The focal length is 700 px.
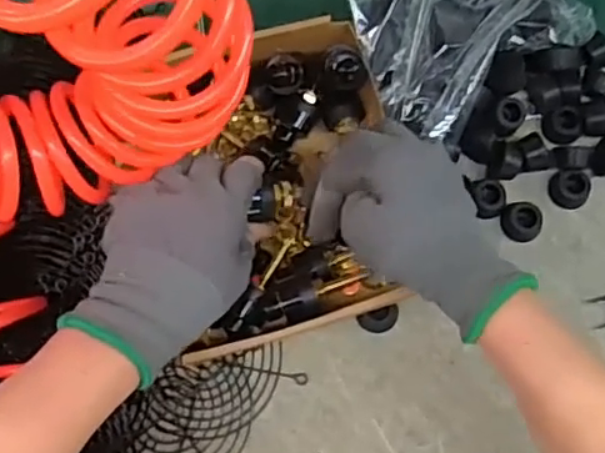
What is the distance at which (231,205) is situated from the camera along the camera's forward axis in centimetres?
39.3

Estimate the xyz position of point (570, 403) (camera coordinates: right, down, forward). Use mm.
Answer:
(127, 84, 333)

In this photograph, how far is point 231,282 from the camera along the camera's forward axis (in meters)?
0.402

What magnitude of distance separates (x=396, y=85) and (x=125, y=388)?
0.949 ft

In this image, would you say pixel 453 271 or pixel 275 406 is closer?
pixel 453 271

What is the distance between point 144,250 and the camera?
15.14 inches

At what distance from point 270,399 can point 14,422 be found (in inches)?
8.65

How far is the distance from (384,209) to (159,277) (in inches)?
4.94

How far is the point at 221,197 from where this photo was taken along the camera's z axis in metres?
0.386

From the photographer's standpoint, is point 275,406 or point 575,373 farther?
point 275,406

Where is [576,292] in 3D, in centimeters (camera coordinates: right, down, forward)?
(20.4, 4.9, 51.9)

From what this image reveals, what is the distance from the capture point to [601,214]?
53.3 cm

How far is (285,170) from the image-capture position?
0.530 metres

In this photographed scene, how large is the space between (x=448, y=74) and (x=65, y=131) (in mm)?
272

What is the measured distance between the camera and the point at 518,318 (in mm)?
353

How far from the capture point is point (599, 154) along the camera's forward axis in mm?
528

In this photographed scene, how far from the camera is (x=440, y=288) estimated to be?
0.371m

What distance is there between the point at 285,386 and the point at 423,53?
26.3 centimetres

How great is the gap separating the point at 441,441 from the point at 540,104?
26.4 centimetres

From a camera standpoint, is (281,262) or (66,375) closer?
(66,375)

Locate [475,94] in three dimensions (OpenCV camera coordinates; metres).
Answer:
(0.126, -0.097, 0.507)
